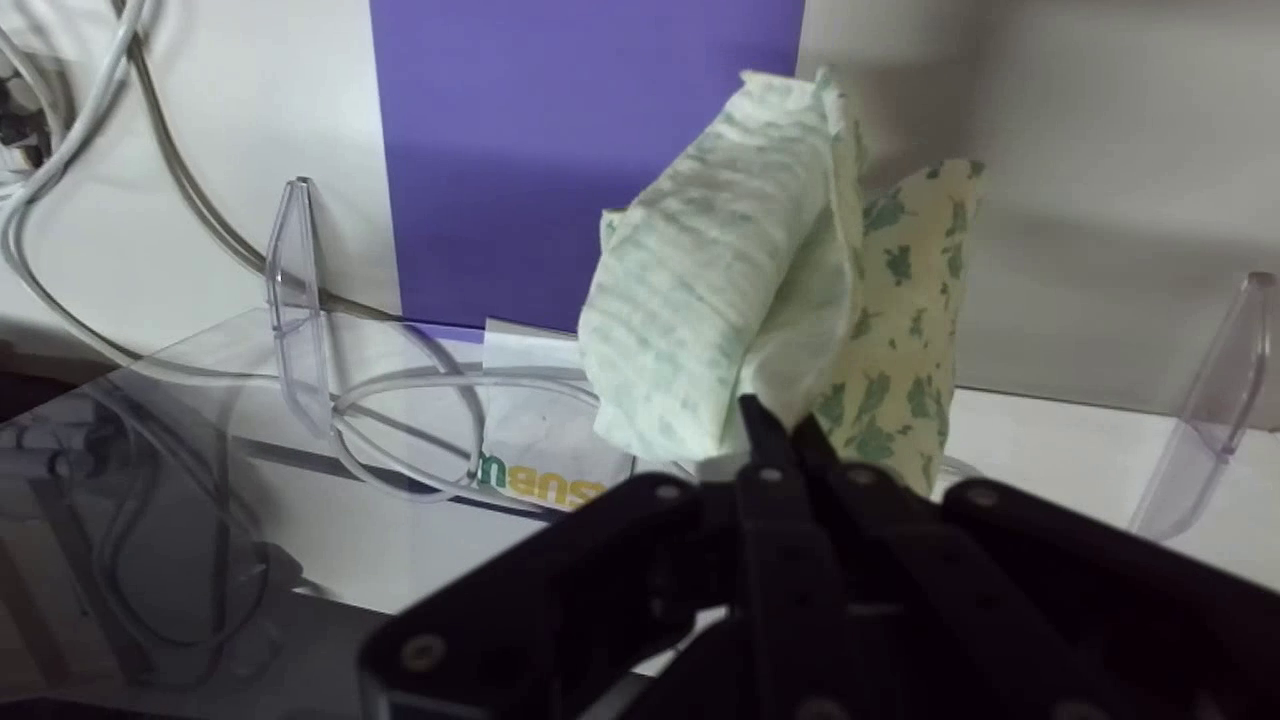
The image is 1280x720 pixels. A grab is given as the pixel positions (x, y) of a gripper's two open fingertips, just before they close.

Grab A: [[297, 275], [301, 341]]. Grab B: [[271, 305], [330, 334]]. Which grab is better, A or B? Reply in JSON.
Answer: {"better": "B", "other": "too_narrow"}

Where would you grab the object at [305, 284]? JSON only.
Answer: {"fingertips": [[264, 301], [334, 316]]}

